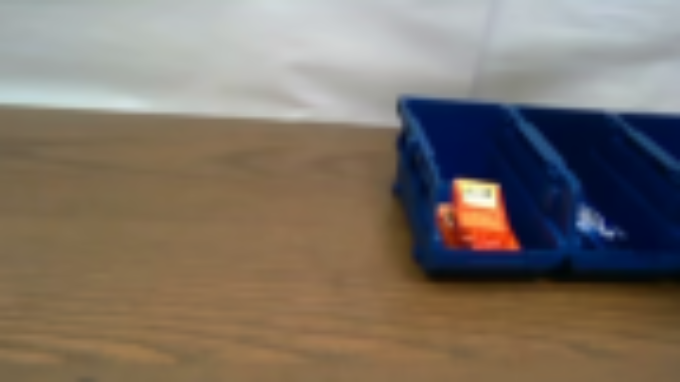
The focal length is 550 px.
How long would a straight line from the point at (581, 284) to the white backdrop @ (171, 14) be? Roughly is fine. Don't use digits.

four hundred fifty-four millimetres

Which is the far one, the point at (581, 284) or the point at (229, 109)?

the point at (229, 109)

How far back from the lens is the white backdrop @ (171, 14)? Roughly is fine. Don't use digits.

five hundred fifty-nine millimetres

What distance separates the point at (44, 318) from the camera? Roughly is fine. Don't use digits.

three hundred thirty-three millimetres

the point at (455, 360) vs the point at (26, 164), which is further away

the point at (26, 164)

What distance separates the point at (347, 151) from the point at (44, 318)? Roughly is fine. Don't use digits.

three hundred twenty-two millimetres

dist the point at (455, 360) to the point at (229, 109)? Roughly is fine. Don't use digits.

three hundred ninety-four millimetres

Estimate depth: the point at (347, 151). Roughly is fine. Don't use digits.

five hundred sixty-eight millimetres

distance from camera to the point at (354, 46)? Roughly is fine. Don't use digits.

five hundred eighty-one millimetres

